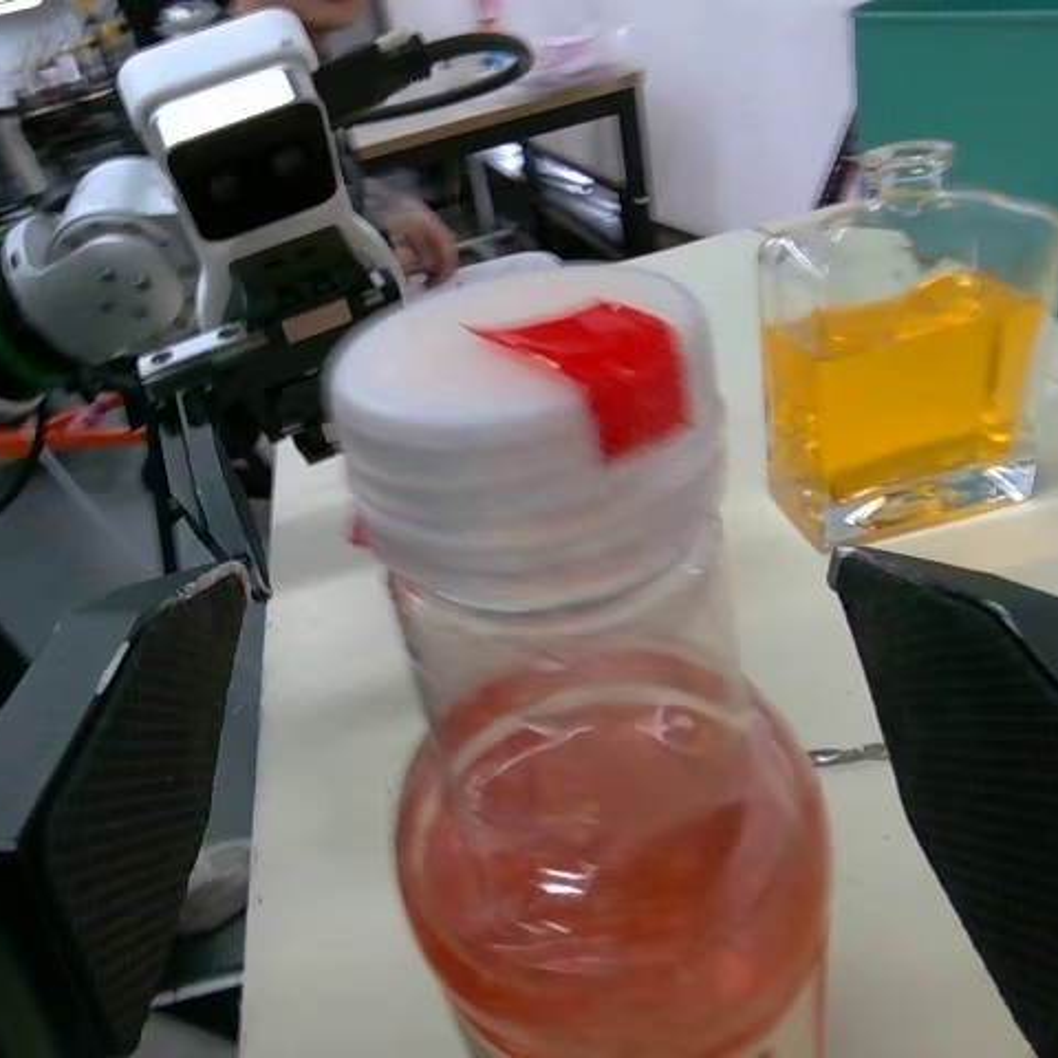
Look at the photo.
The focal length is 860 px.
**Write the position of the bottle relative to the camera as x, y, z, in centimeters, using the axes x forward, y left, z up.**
(29.7, -15.8, 7.7)

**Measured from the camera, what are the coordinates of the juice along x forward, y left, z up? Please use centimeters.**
(31.2, -16.0, 4.5)

